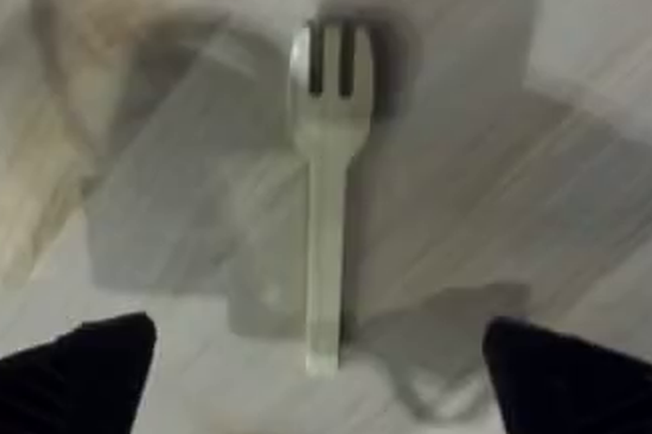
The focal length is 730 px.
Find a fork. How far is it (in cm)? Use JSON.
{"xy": [331, 61], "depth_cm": 20.8}
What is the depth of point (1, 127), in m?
0.23
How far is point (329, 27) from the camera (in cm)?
20.6
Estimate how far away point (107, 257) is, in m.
0.24
